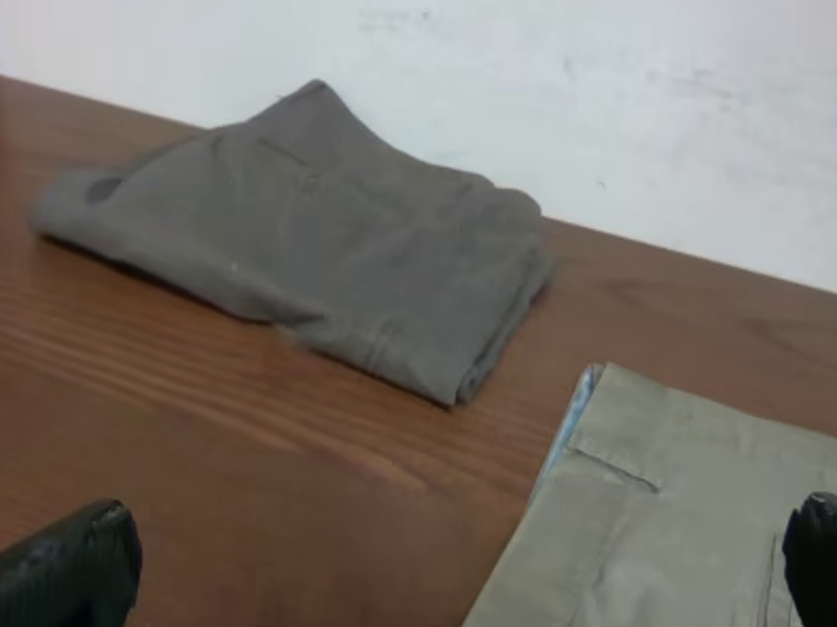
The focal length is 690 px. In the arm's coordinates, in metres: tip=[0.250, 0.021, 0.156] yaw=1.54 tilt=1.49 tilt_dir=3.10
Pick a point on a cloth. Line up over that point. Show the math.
Cloth: pixel (348, 242)
Spot straight below the gripper: below the picture
Gap right in the picture ≈ -0.047 m
Gap up in the picture ≈ 0.335 m
Picture right, in the arm's axes = (cos(yaw), sin(yaw)) = (cos(1.54), sin(1.54)) = (0.031, 1.000)
Picture up, in the arm's axes = (-sin(yaw), cos(yaw)) = (-1.000, 0.031)
Move = gap right × picture right + gap up × picture up = -0.047 × (0.031, 1.000) + 0.335 × (-1.000, 0.031) = (-0.336, -0.037) m
New position = tip + move = (0.250, 0.021) + (-0.336, -0.037) = (-0.086, -0.016) m
Distance to move = √((-0.336)² + (-0.037)²) = 0.338 m
Lined up before the move (within 0.02 m)? 0.338 ≥ 0.02, so no
